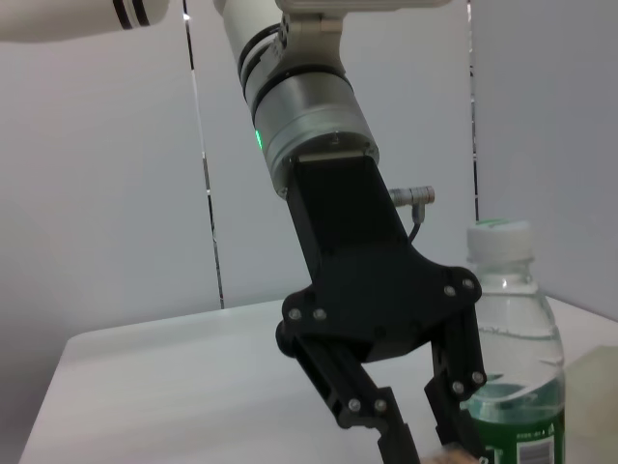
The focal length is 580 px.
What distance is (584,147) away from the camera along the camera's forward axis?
0.663m

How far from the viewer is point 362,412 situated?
0.210 m

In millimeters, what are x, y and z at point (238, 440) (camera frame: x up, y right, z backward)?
(-165, -62, -469)

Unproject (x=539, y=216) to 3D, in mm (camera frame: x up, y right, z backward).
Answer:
(22, 288, -758)

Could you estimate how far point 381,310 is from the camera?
23.1 centimetres

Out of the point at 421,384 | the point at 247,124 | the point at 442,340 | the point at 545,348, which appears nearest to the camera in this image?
the point at 442,340

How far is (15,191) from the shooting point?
762mm

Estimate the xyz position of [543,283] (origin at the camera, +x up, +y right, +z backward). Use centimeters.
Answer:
(-6.6, 29.7, -76.9)

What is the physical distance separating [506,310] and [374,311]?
0.334 ft

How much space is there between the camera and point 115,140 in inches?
30.84

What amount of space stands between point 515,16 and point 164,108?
47.5 cm

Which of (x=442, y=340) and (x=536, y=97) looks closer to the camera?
(x=442, y=340)

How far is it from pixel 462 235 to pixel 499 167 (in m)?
0.128

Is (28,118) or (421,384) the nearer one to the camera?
(421,384)

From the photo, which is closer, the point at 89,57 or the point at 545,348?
the point at 545,348

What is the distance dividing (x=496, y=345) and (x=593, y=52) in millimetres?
468

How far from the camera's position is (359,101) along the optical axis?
84.5 cm

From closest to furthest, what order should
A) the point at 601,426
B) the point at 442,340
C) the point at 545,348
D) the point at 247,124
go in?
the point at 442,340
the point at 545,348
the point at 601,426
the point at 247,124

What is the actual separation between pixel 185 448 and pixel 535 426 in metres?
0.279

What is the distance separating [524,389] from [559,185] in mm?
478

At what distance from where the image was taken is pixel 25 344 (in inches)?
30.94

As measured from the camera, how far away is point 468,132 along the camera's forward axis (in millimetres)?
888

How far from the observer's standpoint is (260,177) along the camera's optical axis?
2.742 ft
